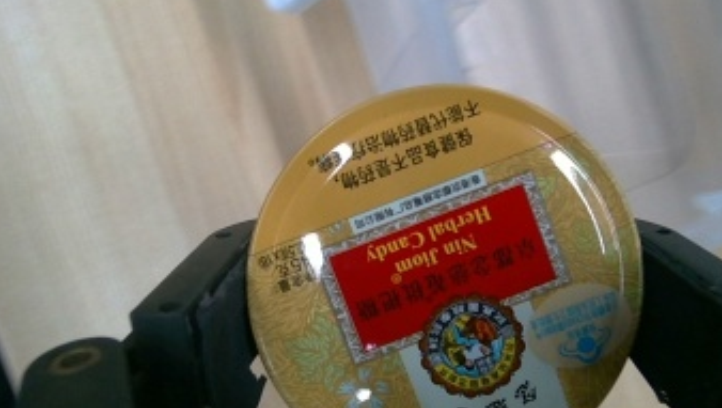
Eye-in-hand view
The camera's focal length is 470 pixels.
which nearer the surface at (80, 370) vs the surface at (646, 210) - The surface at (80, 370).
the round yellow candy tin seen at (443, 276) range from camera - 7.6 cm.
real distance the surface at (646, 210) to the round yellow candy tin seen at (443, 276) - 23.1 cm.
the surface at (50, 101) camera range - 20.9 cm.
